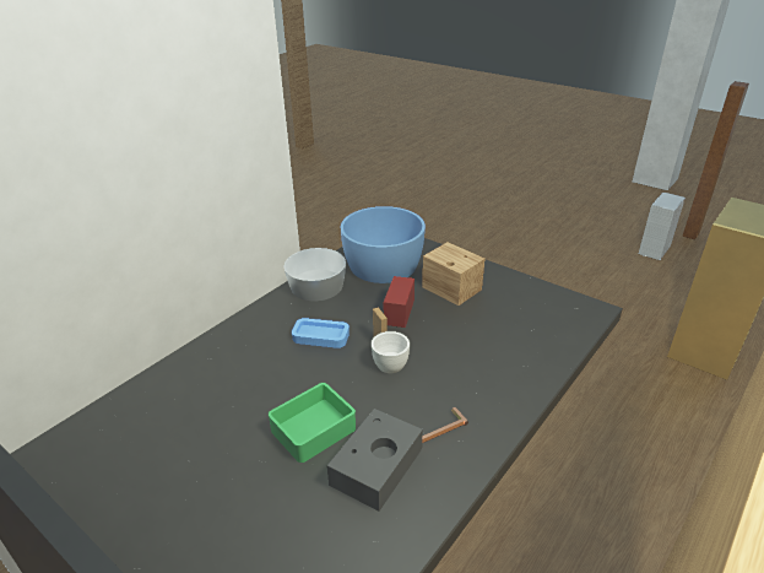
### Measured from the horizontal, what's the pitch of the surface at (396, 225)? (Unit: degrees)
Around 84°.

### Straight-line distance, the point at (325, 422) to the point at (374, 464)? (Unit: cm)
Around 12.6 cm.

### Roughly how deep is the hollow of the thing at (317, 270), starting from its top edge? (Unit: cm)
Around 4.2 cm.

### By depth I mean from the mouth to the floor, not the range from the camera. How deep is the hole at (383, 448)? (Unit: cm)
Around 1.7 cm.

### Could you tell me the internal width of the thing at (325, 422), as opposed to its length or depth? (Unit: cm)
Around 7.0 cm.

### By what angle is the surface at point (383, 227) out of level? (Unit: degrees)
Around 82°.

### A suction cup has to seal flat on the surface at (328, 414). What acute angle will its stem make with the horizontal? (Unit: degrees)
Around 89°.

